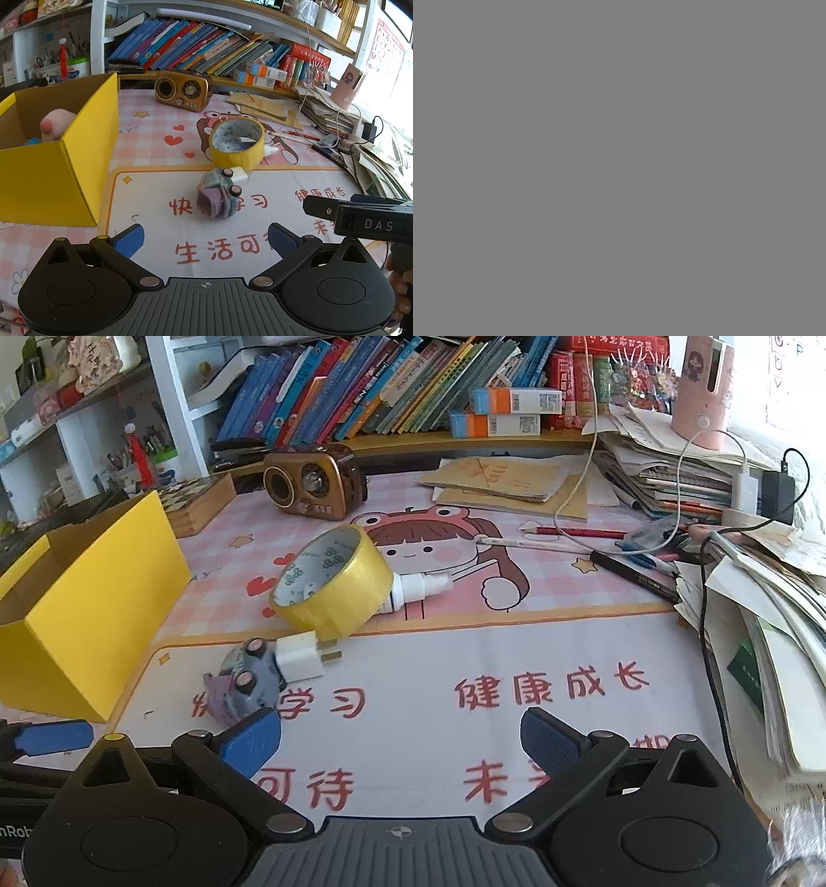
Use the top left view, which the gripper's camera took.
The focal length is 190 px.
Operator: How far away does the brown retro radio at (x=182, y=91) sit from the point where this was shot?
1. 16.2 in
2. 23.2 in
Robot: 1
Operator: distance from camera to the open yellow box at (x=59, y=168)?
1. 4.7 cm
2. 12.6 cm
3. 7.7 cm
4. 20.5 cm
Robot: 2
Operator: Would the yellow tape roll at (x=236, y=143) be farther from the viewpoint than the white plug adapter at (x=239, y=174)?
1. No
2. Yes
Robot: 2
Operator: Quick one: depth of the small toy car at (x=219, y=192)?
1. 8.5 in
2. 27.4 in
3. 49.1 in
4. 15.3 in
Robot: 1
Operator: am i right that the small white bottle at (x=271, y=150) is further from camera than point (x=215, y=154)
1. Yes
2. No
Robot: 1
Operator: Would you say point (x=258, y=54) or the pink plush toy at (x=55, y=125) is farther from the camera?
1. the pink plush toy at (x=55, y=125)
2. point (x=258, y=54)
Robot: 2
